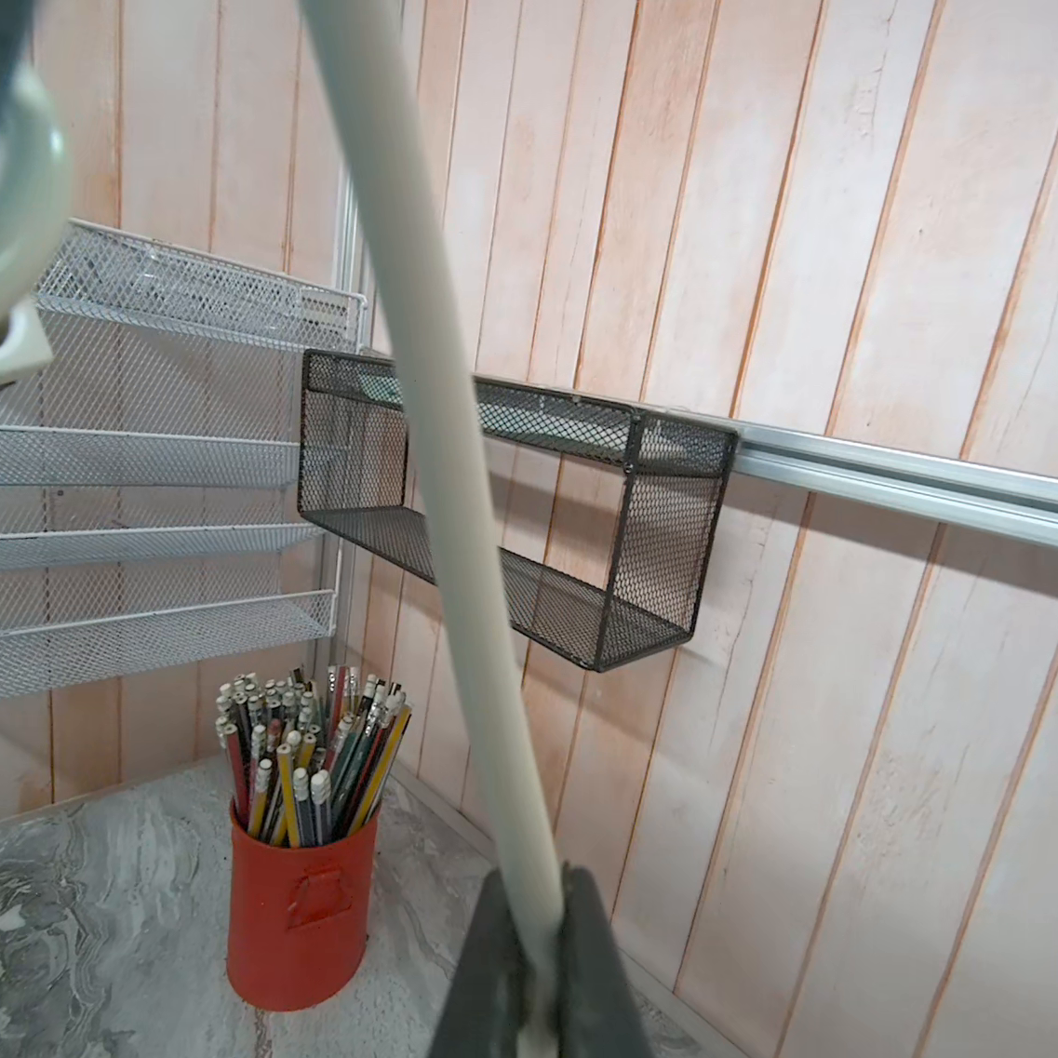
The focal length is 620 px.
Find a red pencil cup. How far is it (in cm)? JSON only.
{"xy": [299, 901], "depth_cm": 38.4}
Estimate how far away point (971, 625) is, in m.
0.365
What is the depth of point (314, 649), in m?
0.713
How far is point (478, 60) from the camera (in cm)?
57.5
